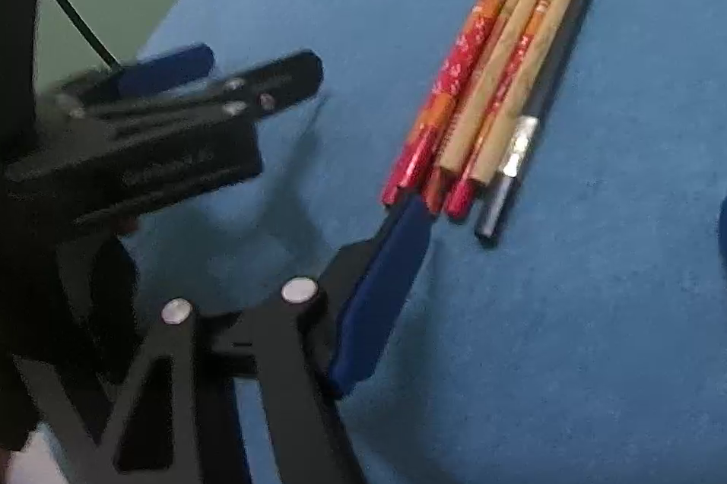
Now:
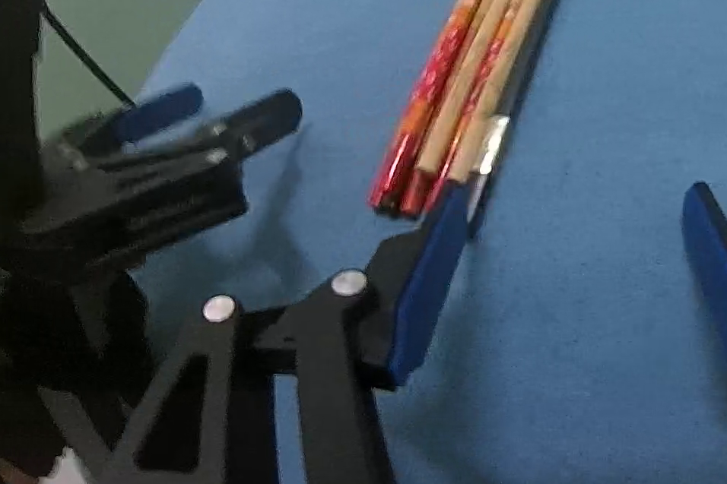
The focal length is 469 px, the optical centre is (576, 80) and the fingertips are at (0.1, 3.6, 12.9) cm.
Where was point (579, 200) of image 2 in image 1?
[611, 209]
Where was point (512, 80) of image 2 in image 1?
[541, 78]
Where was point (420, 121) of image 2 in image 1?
[441, 116]
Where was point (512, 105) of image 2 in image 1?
[540, 105]
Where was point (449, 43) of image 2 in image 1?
[475, 35]
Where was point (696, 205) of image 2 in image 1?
out of view
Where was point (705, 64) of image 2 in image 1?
out of view
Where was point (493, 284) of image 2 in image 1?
[517, 295]
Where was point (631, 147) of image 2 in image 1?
[666, 156]
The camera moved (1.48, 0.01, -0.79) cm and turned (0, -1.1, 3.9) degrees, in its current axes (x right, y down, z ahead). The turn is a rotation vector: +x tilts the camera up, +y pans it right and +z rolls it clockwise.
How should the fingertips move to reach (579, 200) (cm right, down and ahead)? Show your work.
Same point in image 1: (611, 209)
Lens distortion: small
Without the rotation = (611, 209) rotated by (0, 1.1, -3.9) degrees = (629, 206)
Disparity in x = 629 − 579 = 50 px
Pixels from centre = 629 − 576 = 53 px
Depth = (focal length × move right − pixels from centre × move ahead) ÷ disparity = (469 × 1.48 − 53 × (-0.79)) ÷ 50 = (694.12 − (-41.87)) ÷ 50 = 735.99 ÷ 50 = 14.7 cm
Right of the camera = (x − centre x) × depth ÷ focal length = (579 − 576) × 14.7 ÷ 469 = 0.1 cm
Down from the camera = (y − centre y) × depth ÷ focal length = (200 − 80) × 14.7 ÷ 469 = 3.8 cm
From the fingertips = (right, down, depth) − fingertips = (0.1, 3.8, 14.7) − (0.1, 3.6, 12.9) = (0.0, 0.2, 1.8) cm
Would closing now pinch that exact spot? no
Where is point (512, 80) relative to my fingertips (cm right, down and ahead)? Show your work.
Same point in image 1: (541, 78)
Lens distortion: small
Without the rotation = (541, 78) rotated by (0, 1.1, -3.9) degrees = (550, 80)
Disparity in x = 550 − 512 = 38 px
Pixels from centre = 550 − 576 = -26 px
Depth = (focal length × move right − pixels from centre × move ahead) ÷ disparity = (469 × 1.48 − (-26) × (-0.79)) ÷ 38 = (694.12 − 20.54) ÷ 38 = 673.58 ÷ 38 = 17.7 cm
Right of the camera = (x − centre x) × depth ÷ focal length = (512 − 576) × 17.7 ÷ 469 = -2.4 cm
Down from the camera = (y − centre y) × depth ÷ focal length = (80 − 80) × 17.7 ÷ 469 = 0.0 cm
From the fingertips = (right, down, depth) − fingertips = (-2.4, 0.0, 17.7) − (0.1, 3.6, 12.9) = (-2.5, -3.6, 4.8) cm
Would closing now pinch that exact spot? no
